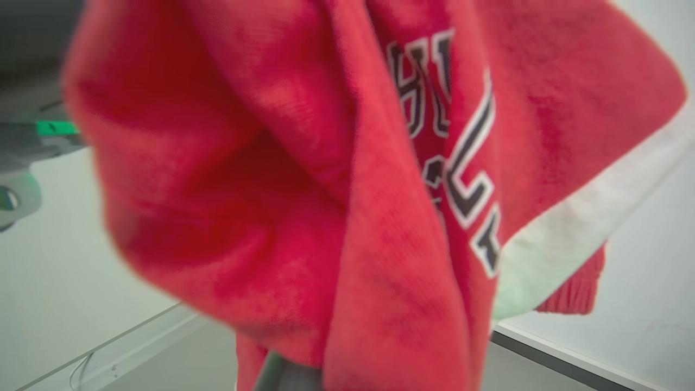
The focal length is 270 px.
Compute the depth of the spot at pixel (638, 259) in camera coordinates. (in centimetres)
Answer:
44.2
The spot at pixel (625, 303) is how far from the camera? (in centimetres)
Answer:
47.6
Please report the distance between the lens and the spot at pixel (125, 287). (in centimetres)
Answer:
58.9
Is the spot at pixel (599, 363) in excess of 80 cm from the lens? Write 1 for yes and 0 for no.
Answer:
0
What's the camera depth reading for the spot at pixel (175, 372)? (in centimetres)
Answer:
56.3
